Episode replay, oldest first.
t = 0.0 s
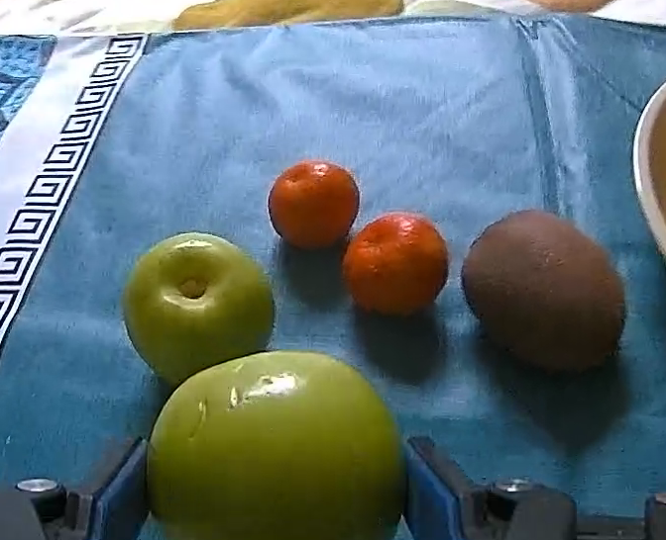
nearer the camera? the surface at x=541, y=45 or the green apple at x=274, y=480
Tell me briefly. The green apple at x=274, y=480, it seems.
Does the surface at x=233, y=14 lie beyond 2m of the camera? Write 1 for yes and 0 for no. 0
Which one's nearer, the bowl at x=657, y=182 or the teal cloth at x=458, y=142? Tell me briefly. The bowl, by the look of it.
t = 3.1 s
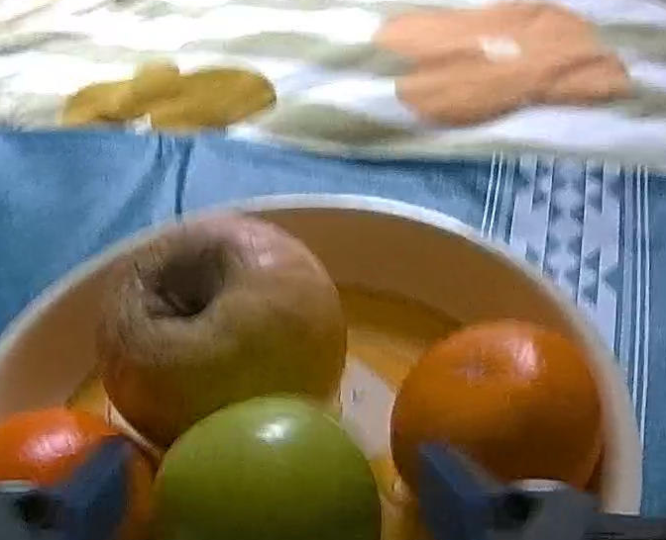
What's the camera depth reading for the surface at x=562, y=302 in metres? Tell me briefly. Maybe 0.22m.
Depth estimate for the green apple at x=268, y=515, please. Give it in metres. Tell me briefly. The green apple at x=268, y=515 sits about 0.12m away.
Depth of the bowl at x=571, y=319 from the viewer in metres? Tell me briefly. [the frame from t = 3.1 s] I'd say 0.22m.
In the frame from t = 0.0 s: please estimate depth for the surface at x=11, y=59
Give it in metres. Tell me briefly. 0.44m or so.
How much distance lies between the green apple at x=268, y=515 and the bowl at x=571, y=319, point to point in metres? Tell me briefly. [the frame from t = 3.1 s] It's about 0.13m.
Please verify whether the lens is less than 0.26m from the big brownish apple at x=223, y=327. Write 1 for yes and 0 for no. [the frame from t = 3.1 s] 1
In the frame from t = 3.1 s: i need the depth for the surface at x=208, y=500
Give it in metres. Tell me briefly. 0.12m from the camera.
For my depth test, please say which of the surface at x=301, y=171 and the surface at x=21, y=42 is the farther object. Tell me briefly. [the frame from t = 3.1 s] The surface at x=21, y=42 is the farther one.
